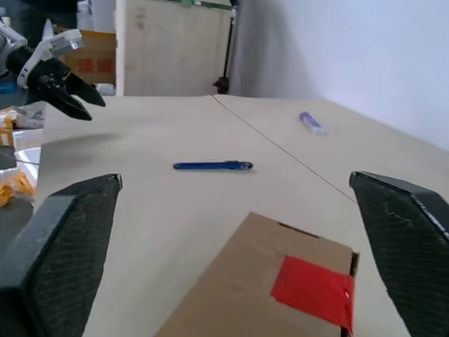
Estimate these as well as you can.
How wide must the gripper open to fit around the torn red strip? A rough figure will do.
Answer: 5 centimetres
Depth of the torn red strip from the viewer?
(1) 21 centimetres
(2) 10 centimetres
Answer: 1
